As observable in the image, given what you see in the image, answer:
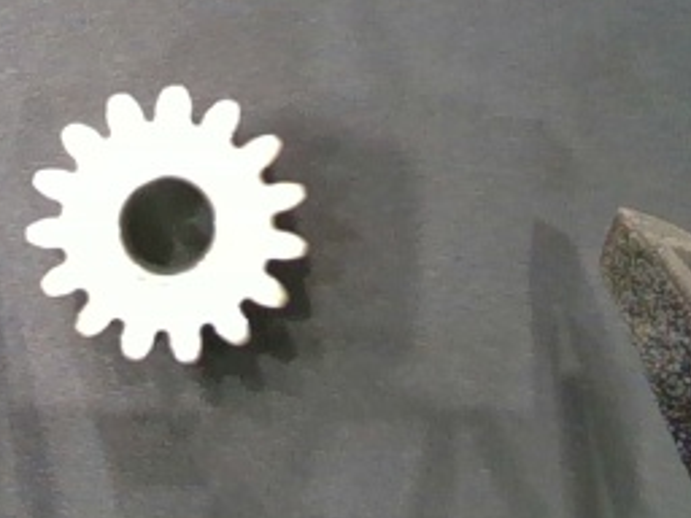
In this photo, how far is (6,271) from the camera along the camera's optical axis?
150 millimetres

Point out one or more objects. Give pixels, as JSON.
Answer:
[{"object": "smaller gear", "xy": [168, 225]}]

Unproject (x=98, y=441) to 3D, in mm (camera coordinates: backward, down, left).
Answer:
(-154, 33, 45)

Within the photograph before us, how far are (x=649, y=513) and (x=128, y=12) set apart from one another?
0.132m

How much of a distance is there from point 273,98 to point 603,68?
0.059 meters

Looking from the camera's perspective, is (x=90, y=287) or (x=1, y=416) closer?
(x=90, y=287)

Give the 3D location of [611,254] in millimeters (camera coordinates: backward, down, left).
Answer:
(-131, 0, -36)

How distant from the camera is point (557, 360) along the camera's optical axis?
6.65 inches

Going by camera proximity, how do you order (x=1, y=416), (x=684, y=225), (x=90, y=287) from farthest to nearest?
(x=684, y=225) → (x=1, y=416) → (x=90, y=287)

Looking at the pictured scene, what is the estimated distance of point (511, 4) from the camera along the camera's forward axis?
16.5 centimetres

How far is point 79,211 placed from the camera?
0.419 feet

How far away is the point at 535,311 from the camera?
0.168m

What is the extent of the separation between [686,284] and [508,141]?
0.060m

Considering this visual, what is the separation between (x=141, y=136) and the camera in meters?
0.129

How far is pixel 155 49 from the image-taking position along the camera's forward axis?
6.04 inches

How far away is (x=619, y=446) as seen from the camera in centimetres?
17.2

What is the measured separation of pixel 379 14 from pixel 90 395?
0.086m

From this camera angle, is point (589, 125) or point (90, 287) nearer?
point (90, 287)
